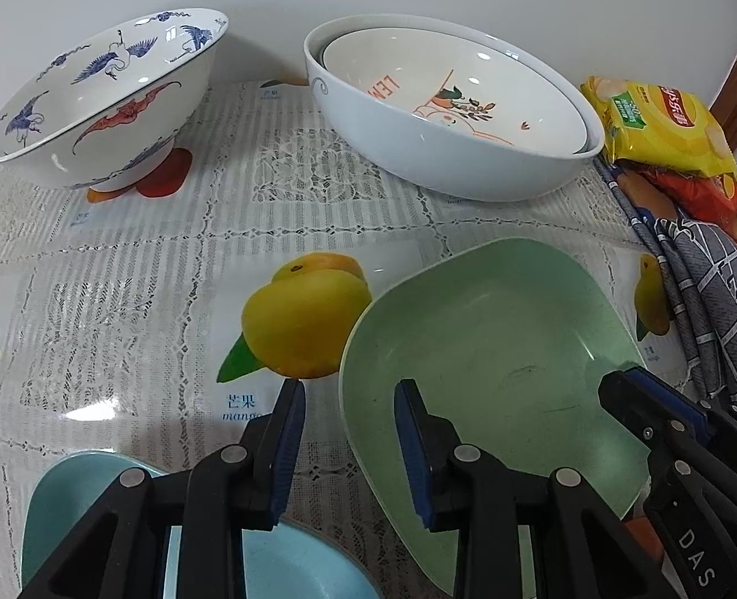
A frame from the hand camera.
Between the surface at [362, 151] and the surface at [466, 348], the distance is eleven centimetres.
The estimated depth of the surface at [230, 57] from the camera is twenty-three centimetres.
The image puts the surface at [362, 151] at a depth of seventeen centimetres.
